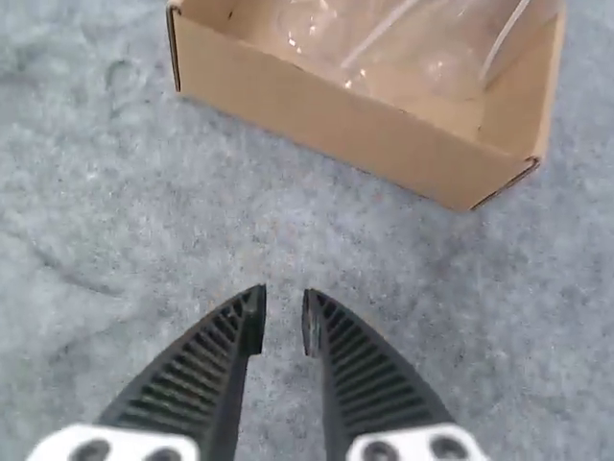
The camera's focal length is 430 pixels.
<question>From this vantage point, how far off is the box near (326,115)? Report lengths in centimetres. Leave out the unit.</question>
<answer>18.9</answer>
<question>If you measured straight from the point at (465,82) to the box near (326,115) with a ruler, what would you get? Report lengths in centimetres. Leave out the unit.</question>
<answer>10.4</answer>
<question>How far into the scene is the point at (494,114), counting from the camera? Report lengths in centimetres. Leave out the unit.</question>
<answer>22.5</answer>
<question>Which is closest to the camera between the point at (115,304) and the point at (576,270)?</question>
<answer>point at (115,304)</answer>
<question>How far into the scene is the point at (591,267), counting from the camera? Report lengths in centimetres. Leave out the unit.</question>
<answer>21.4</answer>
<question>How far away does the point at (474,284) sit from the point where this was shot? Report lengths in centimetres. Leave out the unit.</question>
<answer>20.0</answer>
<question>Tell me the distance between the point at (576,270) and the point at (79,89). Report lengths in centimetres. Leave out the unit.</question>
<answer>25.5</answer>
<question>Of the two, the point at (465,82) and the point at (79,89), which is closest to the camera?</question>
<answer>point at (79,89)</answer>
